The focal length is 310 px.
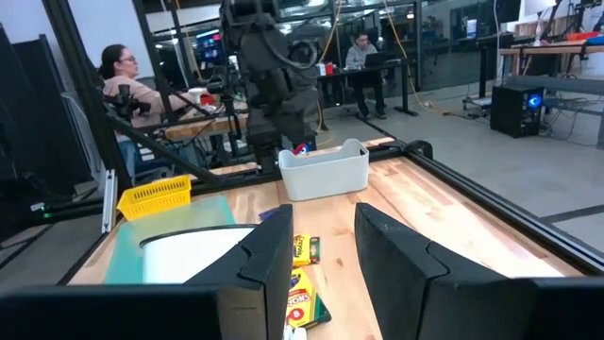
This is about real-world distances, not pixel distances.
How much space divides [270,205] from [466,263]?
0.620 metres

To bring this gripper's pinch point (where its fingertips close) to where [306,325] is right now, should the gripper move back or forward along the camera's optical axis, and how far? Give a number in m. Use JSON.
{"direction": "forward", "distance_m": 0.242}

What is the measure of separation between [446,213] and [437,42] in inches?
192.23

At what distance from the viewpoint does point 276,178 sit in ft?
2.631

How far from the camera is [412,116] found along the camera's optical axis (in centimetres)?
434.4

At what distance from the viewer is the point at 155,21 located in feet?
12.219

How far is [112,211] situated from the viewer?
69.4 centimetres

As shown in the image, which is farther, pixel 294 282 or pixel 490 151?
pixel 490 151

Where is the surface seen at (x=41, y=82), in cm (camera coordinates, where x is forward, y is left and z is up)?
(328.7, 278.8, 92.9)

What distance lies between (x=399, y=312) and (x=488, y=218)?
0.524 meters

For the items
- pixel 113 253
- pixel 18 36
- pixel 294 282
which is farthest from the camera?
pixel 18 36

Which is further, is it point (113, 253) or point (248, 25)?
point (113, 253)

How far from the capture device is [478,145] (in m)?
3.010

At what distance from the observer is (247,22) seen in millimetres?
470

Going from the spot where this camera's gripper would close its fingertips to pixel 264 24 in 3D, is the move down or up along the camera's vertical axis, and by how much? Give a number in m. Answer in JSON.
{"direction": "up", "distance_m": 0.228}

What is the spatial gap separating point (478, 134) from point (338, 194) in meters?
3.234

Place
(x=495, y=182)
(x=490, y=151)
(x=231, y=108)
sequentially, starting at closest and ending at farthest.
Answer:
(x=231, y=108), (x=495, y=182), (x=490, y=151)

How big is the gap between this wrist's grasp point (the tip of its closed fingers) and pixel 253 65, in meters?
0.396

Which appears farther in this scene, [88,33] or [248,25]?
[88,33]

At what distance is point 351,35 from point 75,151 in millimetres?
3892

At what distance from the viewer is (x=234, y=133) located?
1.751m

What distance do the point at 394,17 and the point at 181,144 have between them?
3.930 m

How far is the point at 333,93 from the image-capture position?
4.672m

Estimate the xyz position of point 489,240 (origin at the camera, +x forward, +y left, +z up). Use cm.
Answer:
(45.5, -28.4, -10.7)

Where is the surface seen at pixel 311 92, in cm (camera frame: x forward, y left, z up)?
(51.9, -2.1, 12.9)

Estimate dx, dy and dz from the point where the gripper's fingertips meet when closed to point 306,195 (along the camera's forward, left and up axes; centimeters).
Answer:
(55.1, -0.4, -3.7)

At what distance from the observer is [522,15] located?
3506 mm
